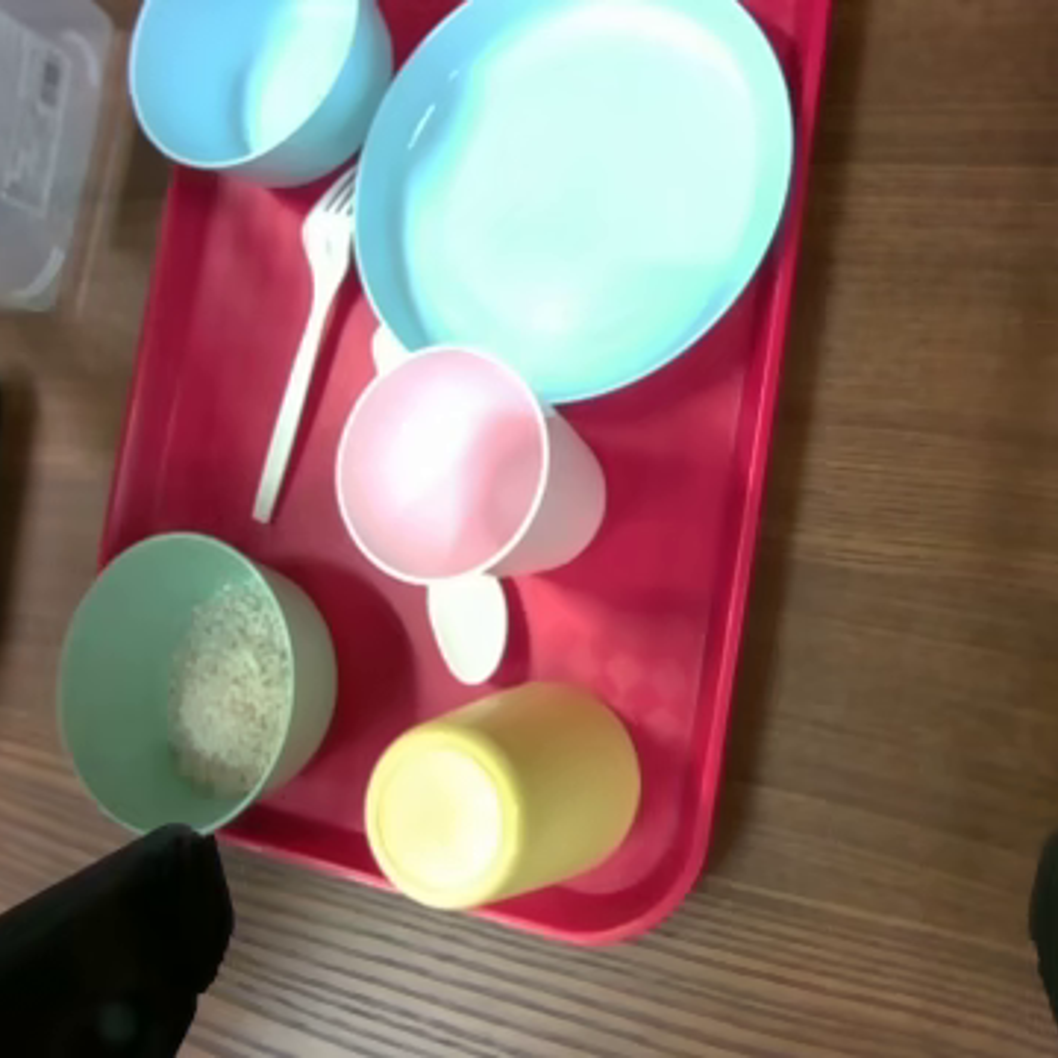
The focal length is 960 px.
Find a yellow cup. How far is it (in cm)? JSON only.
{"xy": [504, 783], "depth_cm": 28.4}
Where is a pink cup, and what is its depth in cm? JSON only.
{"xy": [471, 480], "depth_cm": 36.1}
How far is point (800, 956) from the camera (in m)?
0.334
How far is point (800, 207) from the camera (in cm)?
34.9
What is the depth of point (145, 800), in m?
0.391
